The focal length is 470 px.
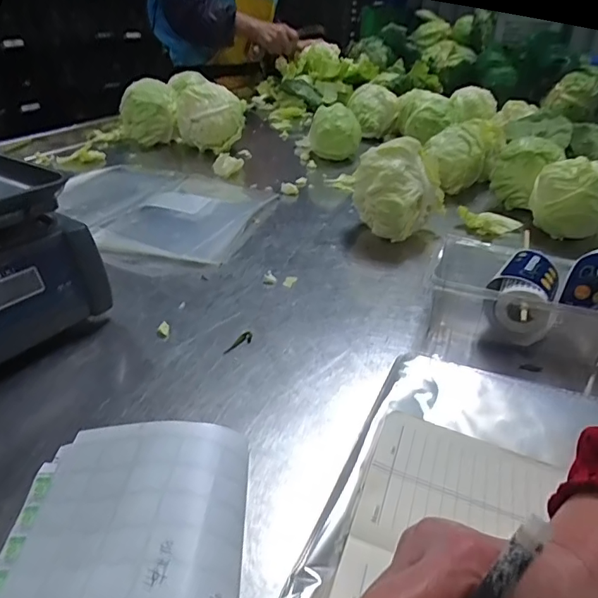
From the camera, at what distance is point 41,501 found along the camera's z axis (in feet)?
0.980

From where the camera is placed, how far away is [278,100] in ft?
4.263

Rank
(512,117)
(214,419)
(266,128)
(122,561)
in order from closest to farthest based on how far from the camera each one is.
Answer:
(122,561) < (214,419) < (512,117) < (266,128)

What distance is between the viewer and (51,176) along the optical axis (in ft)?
1.384

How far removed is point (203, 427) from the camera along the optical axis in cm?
32.2

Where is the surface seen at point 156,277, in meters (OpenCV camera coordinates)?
(-0.164, -0.025, 0.540)

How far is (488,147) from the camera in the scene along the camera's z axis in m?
0.770

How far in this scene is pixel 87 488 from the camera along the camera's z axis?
293mm

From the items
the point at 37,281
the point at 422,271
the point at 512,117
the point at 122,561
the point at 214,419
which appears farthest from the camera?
the point at 512,117

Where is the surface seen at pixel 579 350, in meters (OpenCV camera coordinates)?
(0.245, 0.045, 0.411)

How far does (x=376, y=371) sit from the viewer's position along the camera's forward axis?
413 millimetres

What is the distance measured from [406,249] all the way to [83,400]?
16.35 inches

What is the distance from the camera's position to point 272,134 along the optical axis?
3.638ft

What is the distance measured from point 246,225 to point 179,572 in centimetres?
48.0

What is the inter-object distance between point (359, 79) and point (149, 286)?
1044 mm

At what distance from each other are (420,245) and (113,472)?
463mm

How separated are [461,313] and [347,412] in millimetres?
161

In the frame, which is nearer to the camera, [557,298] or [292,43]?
[557,298]

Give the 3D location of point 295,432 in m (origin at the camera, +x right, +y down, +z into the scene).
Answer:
(-0.003, 0.102, 0.360)

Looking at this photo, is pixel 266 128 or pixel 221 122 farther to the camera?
pixel 266 128

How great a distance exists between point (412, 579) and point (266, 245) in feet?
1.566

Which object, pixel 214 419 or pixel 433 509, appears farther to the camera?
pixel 214 419

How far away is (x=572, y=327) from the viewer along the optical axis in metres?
0.400
